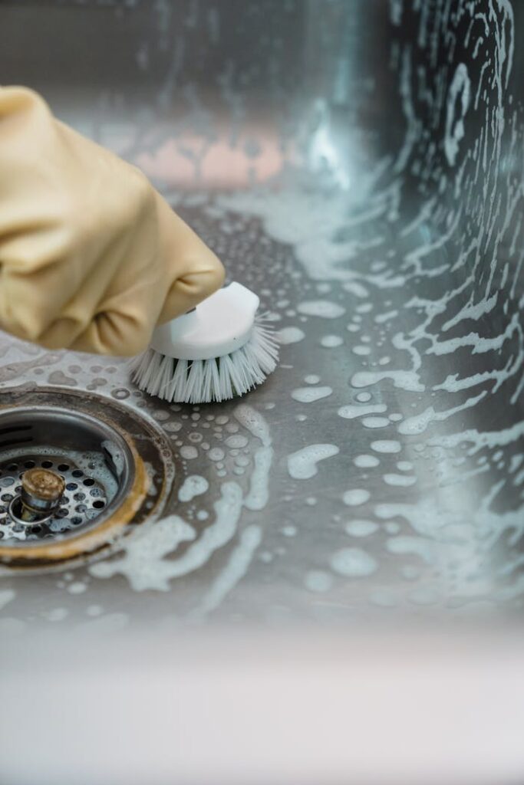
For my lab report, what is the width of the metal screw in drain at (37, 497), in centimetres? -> Around 2.1cm across.
